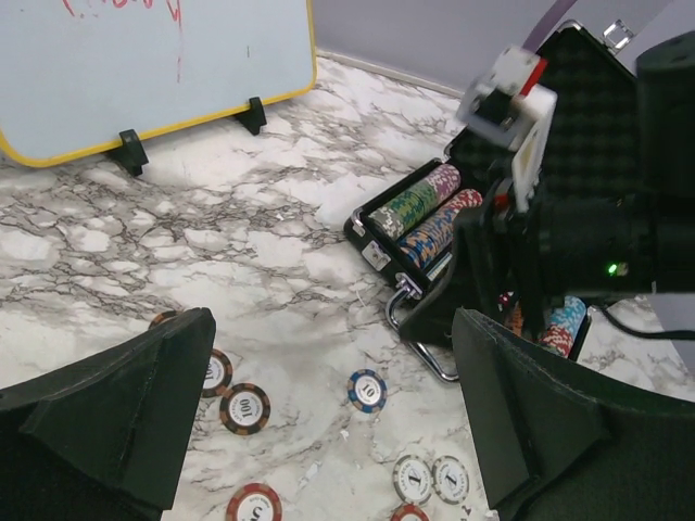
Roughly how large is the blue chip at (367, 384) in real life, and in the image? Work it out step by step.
Real size ≈ 3.9 cm
Edges: (367, 369), (367, 413)
Apparent size = 413 − 369 = 44 px
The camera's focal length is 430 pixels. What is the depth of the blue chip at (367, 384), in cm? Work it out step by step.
Depth = focal length × real size / apparent size = 430 × 3.9 / 44 = 38.1 cm
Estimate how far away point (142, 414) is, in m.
0.098
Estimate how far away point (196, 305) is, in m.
0.359
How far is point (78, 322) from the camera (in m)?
0.311
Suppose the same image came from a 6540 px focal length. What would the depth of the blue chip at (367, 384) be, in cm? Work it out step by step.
Depth = focal length × real size / apparent size = 6540 × 3.9 / 44 = 579.7 cm
